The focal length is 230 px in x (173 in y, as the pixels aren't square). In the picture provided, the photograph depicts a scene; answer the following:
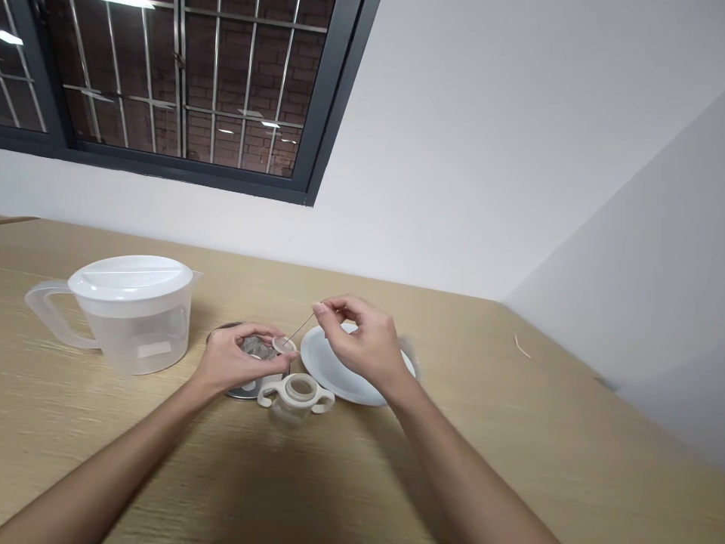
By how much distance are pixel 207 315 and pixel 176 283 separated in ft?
0.890

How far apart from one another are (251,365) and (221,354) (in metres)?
0.037

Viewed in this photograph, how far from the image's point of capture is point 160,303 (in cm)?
24.3

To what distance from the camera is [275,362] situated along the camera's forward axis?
0.249m

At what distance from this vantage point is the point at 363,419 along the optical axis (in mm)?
367

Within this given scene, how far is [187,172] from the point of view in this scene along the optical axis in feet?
2.078

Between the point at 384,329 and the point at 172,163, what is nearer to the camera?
the point at 384,329

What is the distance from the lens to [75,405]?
220 millimetres

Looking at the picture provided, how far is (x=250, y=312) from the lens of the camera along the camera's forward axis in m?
0.529

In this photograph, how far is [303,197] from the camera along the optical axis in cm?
74.2

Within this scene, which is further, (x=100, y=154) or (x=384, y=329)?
(x=100, y=154)

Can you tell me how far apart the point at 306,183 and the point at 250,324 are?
67.1 centimetres

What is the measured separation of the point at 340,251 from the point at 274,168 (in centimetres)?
107.0

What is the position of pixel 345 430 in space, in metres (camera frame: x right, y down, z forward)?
(-0.026, 0.298, 0.341)

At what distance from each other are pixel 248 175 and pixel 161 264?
22.81 inches

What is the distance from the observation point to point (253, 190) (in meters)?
0.697

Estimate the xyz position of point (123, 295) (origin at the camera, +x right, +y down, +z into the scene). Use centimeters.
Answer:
(-28.4, 3.8, 21.6)

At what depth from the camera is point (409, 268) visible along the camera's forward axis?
3.829 ft

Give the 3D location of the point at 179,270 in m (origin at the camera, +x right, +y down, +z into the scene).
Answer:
(-0.244, -0.002, 0.263)

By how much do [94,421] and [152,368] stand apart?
0.097m
